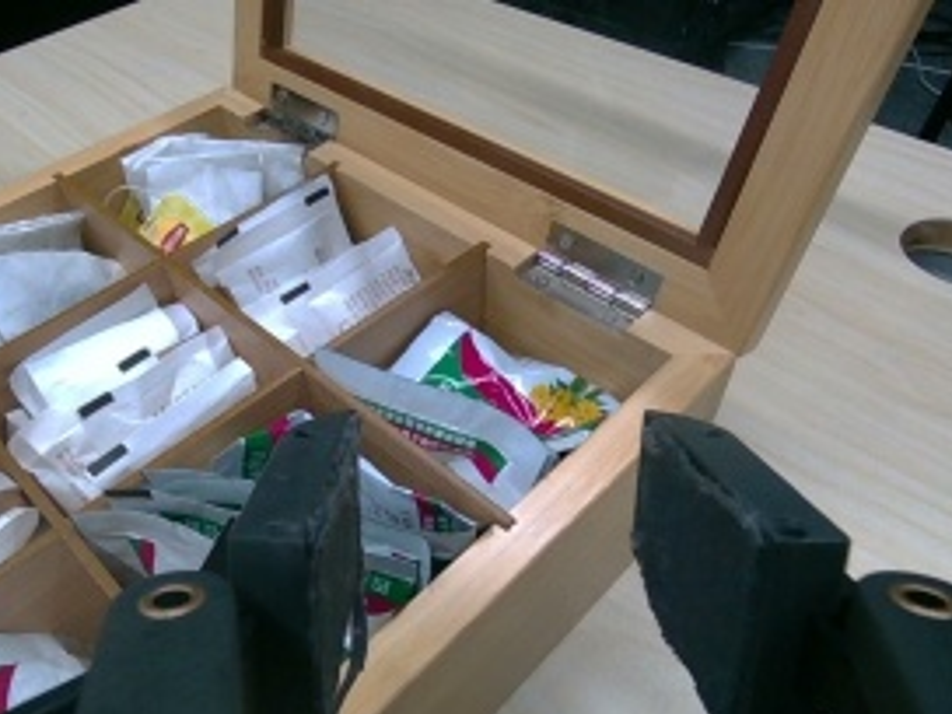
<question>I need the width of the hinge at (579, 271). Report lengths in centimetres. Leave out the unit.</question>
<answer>1.8</answer>
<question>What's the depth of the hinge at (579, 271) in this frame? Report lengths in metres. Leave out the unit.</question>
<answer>0.221</answer>
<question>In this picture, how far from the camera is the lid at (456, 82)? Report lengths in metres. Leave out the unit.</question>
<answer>0.249</answer>
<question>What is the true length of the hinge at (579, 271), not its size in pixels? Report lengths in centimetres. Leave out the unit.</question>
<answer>3.7</answer>
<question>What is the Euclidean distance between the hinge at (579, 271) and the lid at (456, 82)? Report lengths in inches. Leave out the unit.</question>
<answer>3.2</answer>
